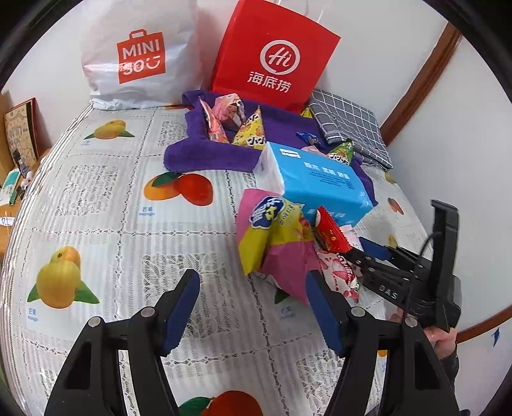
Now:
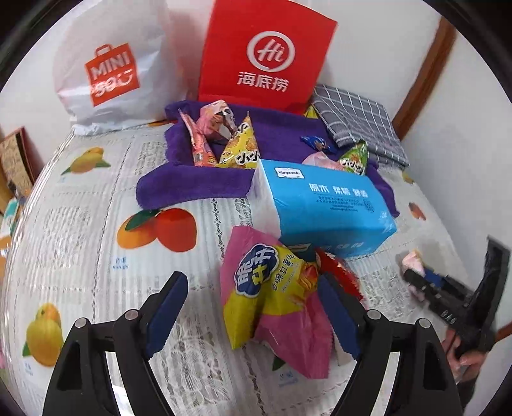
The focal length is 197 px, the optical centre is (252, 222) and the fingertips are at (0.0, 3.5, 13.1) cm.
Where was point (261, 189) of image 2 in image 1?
[269, 163]
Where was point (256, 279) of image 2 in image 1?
[269, 215]
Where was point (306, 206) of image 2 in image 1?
[301, 176]
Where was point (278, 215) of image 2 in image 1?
[282, 178]
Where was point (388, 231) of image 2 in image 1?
[365, 207]
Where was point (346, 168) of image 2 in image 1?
[333, 160]
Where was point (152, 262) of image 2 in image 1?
[176, 211]
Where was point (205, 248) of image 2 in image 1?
[220, 206]
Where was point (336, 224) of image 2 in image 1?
[324, 192]
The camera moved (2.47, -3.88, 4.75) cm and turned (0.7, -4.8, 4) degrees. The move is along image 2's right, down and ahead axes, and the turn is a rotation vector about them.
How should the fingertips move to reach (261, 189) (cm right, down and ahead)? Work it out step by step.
Same point in image 1: (269, 163)
Lens distortion: too large to triangulate
Estimated depth ≈ 17.5 cm
Right of the camera = (x - centre x) * depth / focal length = (261 - 252) * 17.5 / 197 = 0.8 cm
Down from the camera = (y - centre y) * depth / focal length = (189 - 222) * 17.5 / 197 = -2.9 cm
From the fingertips = (right, down, depth) - fingertips = (0.8, -2.9, 17.5) - (0.0, 3.5, 13.1) = (0.8, -6.4, 4.4) cm
Would closing now pinch that exact spot? no
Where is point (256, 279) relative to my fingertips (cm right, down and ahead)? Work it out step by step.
Same point in image 1: (269, 215)
Lens distortion: small
Corrected for the turn = (269, 215) rotated by (-0.7, 4.8, -4) degrees = (285, 216)
Shift in y = 216 - 279 = -63 px
Pixels from centre = 216 - 222 = -6 px
Depth = (focal length * move down - pixels from centre * move ahead) / shift = (197 * (-3.88) - (-6) * 4.75) / (-63) = (-764.36 - (-28.5)) / (-63) = -735.86 / (-63) = 11.7 cm
Right of the camera = (x - centre x) * depth / focal length = (256 - 252) * 11.7 / 197 = 0.2 cm
Down from the camera = (y - centre y) * depth / focal length = (279 - 222) * 11.7 / 197 = 3.4 cm
From the fingertips = (right, down, depth) - fingertips = (0.2, 3.4, 11.7) - (0.0, 3.5, 13.1) = (0.2, -0.1, -1.4) cm
Would closing now pinch that exact spot? yes
